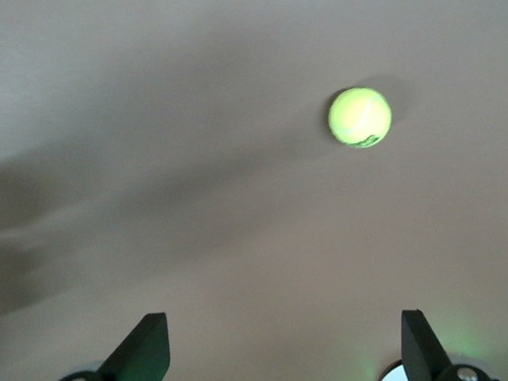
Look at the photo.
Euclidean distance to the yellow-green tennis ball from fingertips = 298 mm
